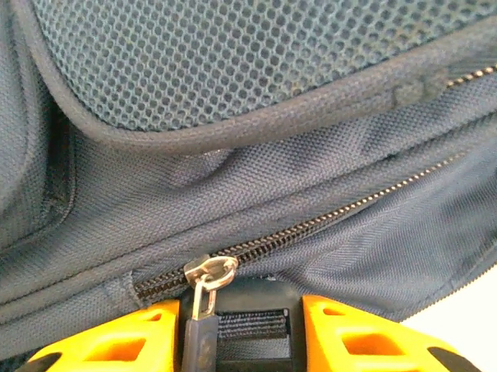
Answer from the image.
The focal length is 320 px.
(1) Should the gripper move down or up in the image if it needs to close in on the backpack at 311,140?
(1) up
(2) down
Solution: 1
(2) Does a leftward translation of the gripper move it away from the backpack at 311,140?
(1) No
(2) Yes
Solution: 2
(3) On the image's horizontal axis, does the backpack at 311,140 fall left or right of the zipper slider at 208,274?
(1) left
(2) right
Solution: 2
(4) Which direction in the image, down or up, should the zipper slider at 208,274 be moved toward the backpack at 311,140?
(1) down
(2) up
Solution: 2
